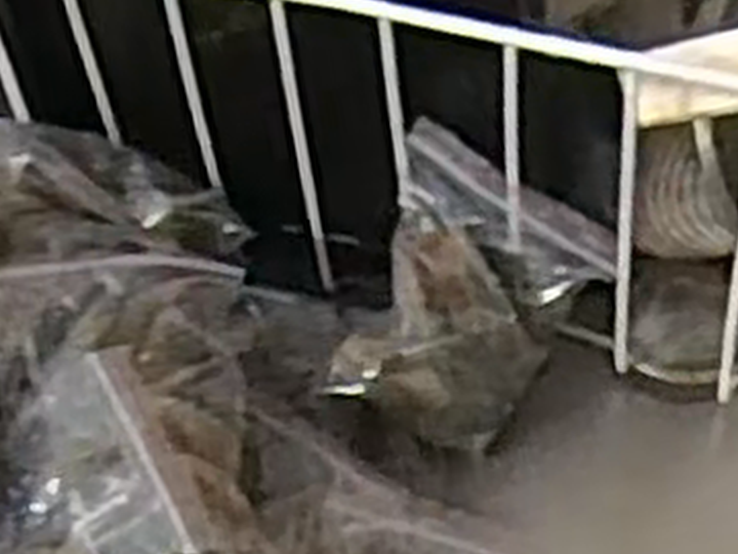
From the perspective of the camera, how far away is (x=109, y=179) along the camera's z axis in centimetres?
66.2

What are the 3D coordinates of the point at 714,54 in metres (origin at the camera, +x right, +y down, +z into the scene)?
(0.120, -0.077, 0.548)

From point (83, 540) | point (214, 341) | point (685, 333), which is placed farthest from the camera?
point (685, 333)

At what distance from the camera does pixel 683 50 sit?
0.555 m

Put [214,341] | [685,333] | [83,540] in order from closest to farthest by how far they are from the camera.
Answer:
[83,540]
[214,341]
[685,333]

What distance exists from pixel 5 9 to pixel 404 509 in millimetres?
267

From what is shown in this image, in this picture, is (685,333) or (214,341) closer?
(214,341)

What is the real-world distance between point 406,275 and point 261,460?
0.321ft

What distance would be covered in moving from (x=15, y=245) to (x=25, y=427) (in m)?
0.091

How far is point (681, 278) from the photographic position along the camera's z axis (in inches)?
27.52

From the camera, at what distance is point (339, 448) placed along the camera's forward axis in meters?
0.618

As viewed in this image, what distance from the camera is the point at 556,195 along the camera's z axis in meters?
0.629

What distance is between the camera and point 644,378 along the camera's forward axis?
68.1cm

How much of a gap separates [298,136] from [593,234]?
12.7 cm

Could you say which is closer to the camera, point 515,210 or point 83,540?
point 83,540

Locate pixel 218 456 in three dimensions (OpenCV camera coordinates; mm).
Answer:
(-54, 65, 570)

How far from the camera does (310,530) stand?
0.576 meters

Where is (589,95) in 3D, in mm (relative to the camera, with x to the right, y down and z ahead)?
(87, -72, 627)

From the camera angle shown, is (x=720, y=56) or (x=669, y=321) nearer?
(x=720, y=56)

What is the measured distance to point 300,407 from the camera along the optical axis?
0.629 meters

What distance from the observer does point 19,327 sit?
24.03 inches

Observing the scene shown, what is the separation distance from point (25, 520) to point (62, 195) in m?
0.163

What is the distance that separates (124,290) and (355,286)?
13.3 centimetres
